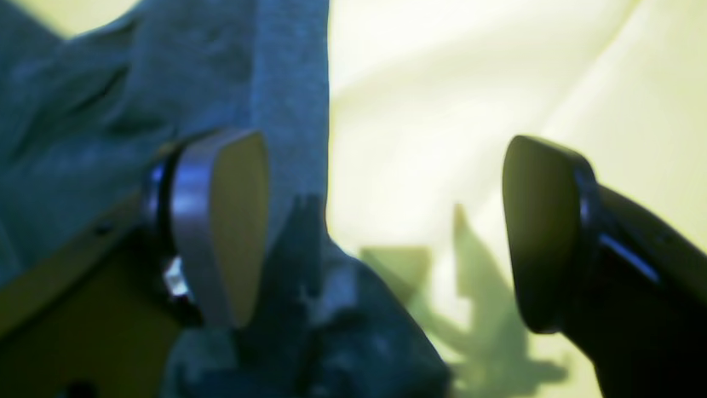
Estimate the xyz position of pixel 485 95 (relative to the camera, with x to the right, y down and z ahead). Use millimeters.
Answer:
(67, -53, 231)

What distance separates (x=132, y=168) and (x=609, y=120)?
0.24 metres

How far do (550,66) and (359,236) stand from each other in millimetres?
132

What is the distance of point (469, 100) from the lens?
0.757 ft

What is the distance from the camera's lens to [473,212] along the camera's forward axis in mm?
233

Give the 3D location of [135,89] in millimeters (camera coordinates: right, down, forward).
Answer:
(-98, -50, 215)

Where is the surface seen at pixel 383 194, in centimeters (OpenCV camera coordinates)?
(1.5, -0.2, 22.9)

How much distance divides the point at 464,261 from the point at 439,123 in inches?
2.77

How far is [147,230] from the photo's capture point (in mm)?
80

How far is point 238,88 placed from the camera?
0.22 meters

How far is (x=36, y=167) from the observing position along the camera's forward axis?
0.688 feet

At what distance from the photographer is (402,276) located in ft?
0.76

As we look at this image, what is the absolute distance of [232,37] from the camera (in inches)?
8.71

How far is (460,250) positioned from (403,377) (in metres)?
0.07

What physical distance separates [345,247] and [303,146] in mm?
53

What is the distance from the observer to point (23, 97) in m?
0.20

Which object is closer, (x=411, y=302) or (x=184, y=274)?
(x=184, y=274)

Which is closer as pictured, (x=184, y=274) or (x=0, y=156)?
(x=184, y=274)

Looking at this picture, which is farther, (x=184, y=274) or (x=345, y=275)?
(x=345, y=275)

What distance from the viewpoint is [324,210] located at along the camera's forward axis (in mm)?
225
